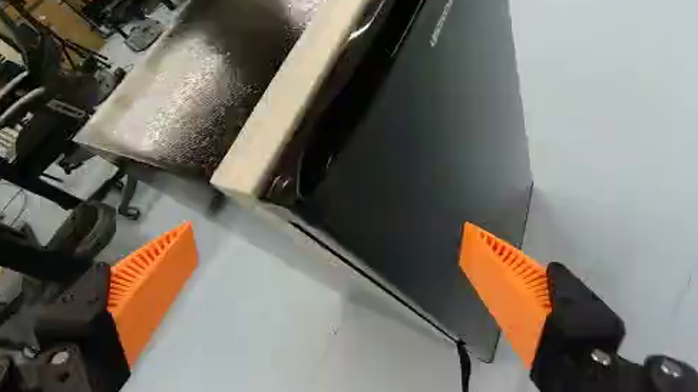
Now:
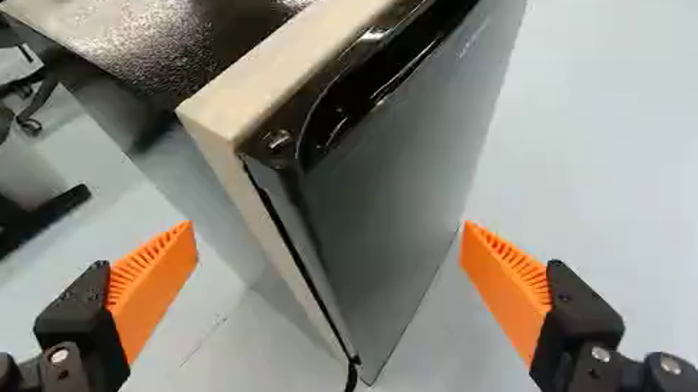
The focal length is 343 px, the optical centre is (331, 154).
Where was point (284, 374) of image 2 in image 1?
[403, 370]
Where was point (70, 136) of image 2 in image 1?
[162, 212]
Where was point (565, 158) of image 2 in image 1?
[627, 73]
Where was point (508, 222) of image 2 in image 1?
[584, 161]
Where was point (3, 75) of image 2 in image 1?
[97, 180]
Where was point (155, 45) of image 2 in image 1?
[186, 130]
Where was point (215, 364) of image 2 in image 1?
[338, 375]
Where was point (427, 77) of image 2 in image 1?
[402, 79]
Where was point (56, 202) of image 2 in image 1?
hidden
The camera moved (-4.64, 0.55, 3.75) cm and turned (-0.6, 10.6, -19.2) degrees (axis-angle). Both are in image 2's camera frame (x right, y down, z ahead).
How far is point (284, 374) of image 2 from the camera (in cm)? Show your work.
Match in image 1: (403, 370)
Lens distortion: small
With the camera's turn undone = (403, 370) rotated by (0.6, -10.6, 19.2) degrees = (266, 366)
Disparity in x = 266 − 284 = -18 px
Pixels from centre = 266 − 331 = -65 px
Depth = (focal length × move right − pixels from centre × move ahead) / disparity = (343 × (-4.64) − (-65) × 3.75) / (-18) = (-1591.52 − (-243.75)) / (-18) = -1347.77 / (-18) = 74.9 cm
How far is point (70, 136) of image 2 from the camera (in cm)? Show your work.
Match in image 1: (162, 212)
Lens distortion: small
With the camera's turn undone = (162, 212) rotated by (0.6, -10.6, 19.2) degrees = (65, 138)
Disparity in x = 65 − 70 = -5 px, too small to triangulate
Depth ≈ 140.3 cm
